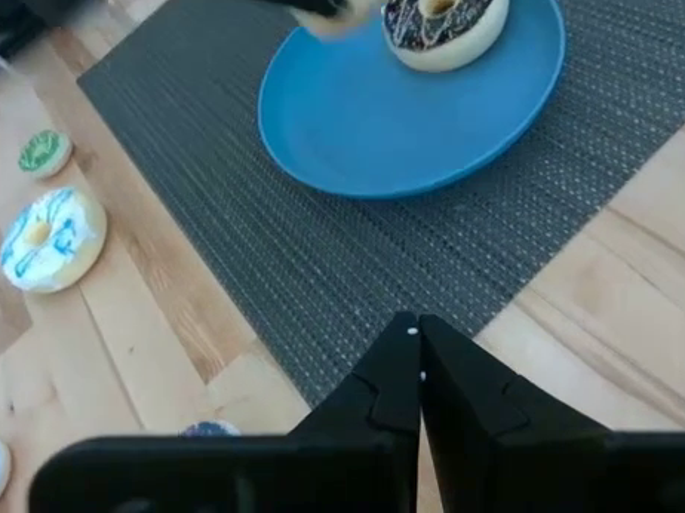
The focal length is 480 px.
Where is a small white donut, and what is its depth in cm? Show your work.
Pixel: (54, 240)
Opposite edges: (13, 282), (95, 200)
Span in the image = sqrt((95 - 13)^2 + (282 - 200)^2) = 116 px
True span ≈ 8.1 cm
Distance = focal length * true span / span in the image = 480 * 8.1 / 116 = 33.5 cm
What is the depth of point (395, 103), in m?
0.330
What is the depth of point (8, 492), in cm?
29.5
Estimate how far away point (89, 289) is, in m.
0.354
